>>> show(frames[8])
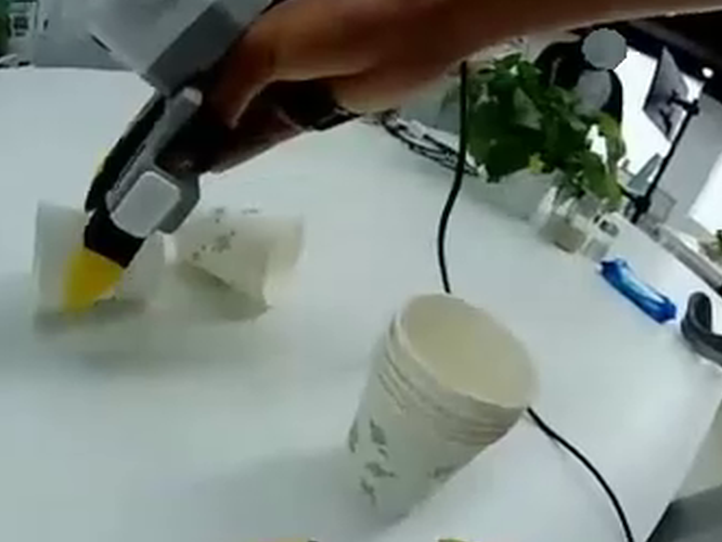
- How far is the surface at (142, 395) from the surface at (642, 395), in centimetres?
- Roughly 52.2 cm.
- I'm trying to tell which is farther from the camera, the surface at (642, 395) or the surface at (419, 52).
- the surface at (642, 395)
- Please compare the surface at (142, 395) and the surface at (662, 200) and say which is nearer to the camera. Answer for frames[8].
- The surface at (142, 395) is nearer.
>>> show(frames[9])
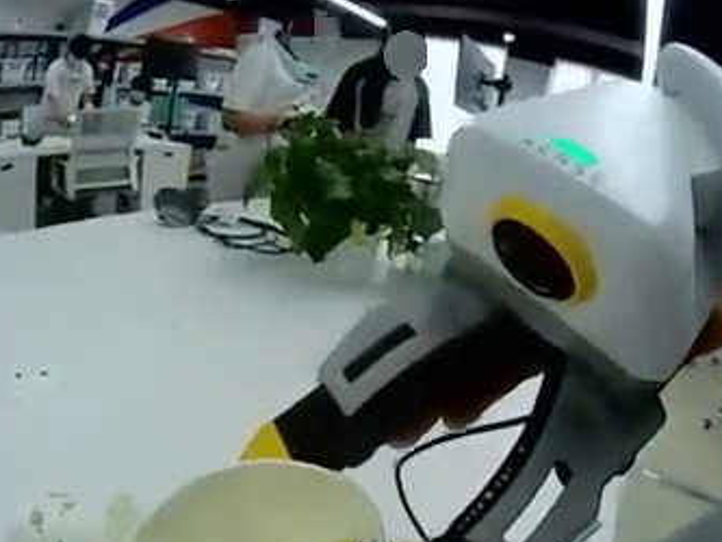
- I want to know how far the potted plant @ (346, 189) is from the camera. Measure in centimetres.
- 74.6 cm or so.
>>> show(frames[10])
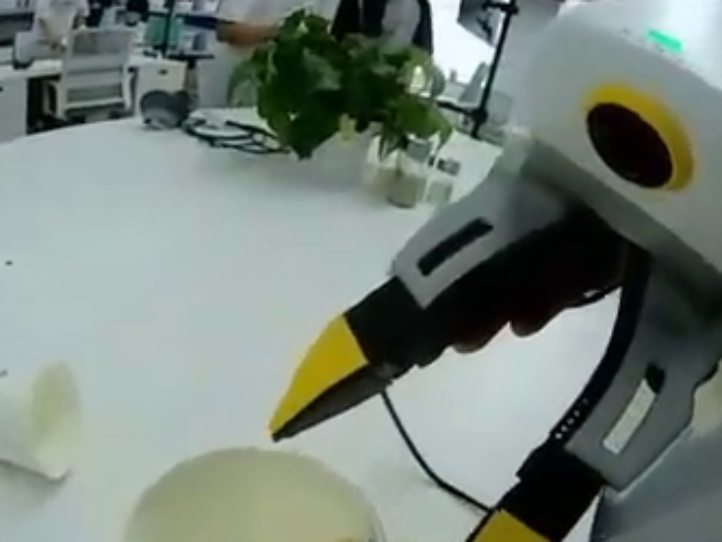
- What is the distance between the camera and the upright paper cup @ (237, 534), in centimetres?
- It's 12.5 cm away.
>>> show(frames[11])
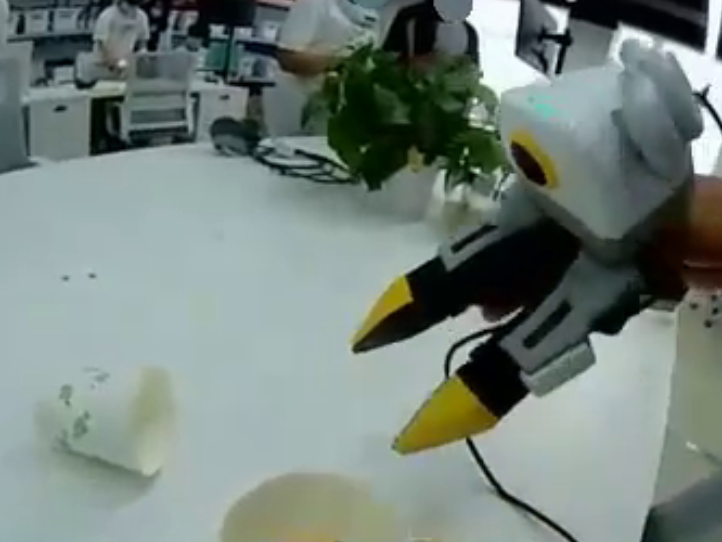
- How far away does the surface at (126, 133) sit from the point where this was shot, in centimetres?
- 260.8 cm from the camera.
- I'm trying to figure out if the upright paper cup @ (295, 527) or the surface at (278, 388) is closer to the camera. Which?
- That would be the upright paper cup @ (295, 527).
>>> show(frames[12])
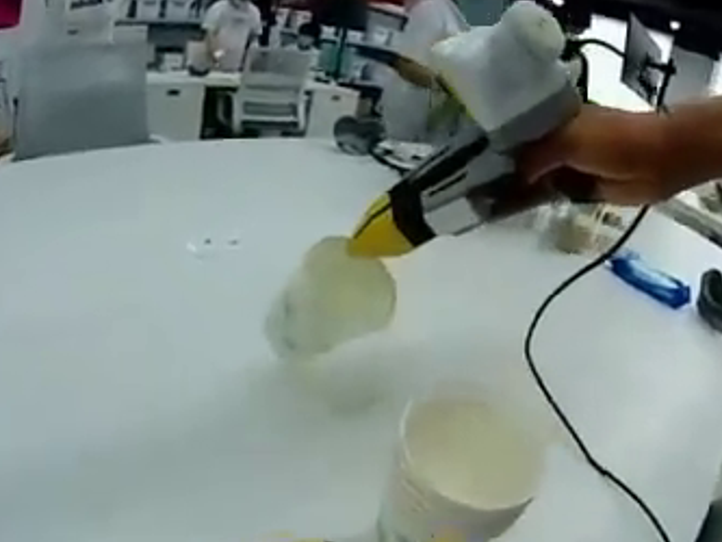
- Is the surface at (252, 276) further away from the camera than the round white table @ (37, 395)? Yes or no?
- Yes
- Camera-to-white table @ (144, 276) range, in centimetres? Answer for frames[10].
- 44.2 cm, roughly.
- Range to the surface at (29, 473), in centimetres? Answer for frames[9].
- The surface at (29, 473) sits about 29.5 cm away.
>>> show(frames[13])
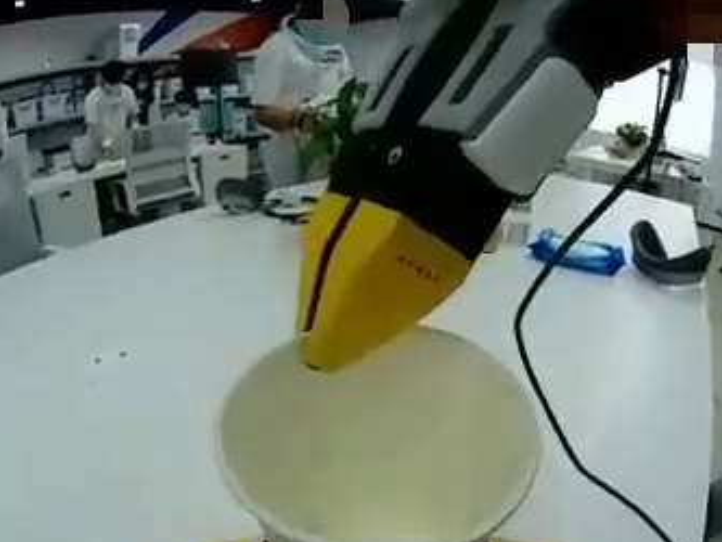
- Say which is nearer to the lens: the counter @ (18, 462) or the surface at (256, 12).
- Should be the counter @ (18, 462).
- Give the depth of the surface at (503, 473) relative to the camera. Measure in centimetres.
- About 9.8 cm.
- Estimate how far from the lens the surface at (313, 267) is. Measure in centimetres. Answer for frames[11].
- Looks like 59.9 cm.
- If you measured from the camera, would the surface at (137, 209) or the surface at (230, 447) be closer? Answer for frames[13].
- The surface at (230, 447) is closer to the camera.
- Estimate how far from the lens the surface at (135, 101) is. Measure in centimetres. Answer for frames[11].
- The camera is 258.1 cm from the surface at (135, 101).
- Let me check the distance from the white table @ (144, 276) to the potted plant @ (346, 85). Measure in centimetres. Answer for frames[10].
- 44.1 cm
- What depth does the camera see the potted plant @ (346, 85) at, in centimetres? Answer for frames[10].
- Roughly 69.5 cm from the viewpoint.
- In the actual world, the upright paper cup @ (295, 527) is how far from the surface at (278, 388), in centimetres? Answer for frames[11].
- Somewhere around 22.2 cm.
